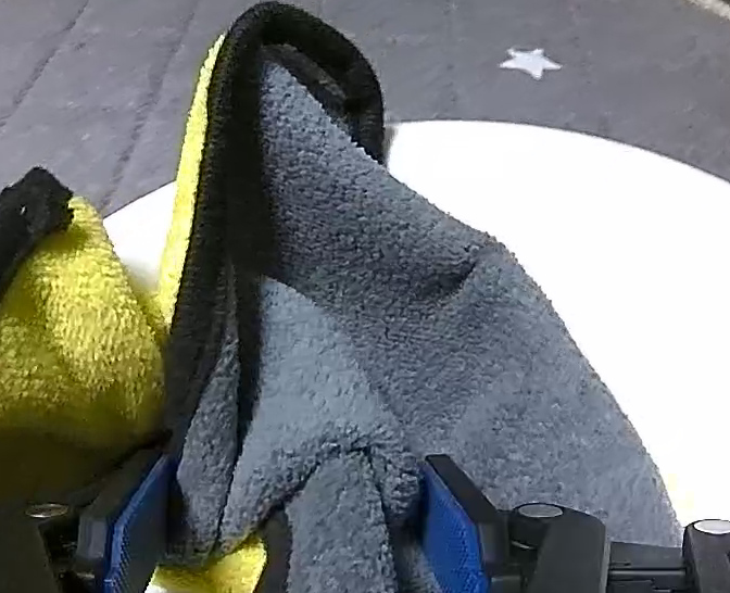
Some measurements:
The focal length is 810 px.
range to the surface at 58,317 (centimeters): 13
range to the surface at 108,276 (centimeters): 14
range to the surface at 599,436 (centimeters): 14
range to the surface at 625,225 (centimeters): 19
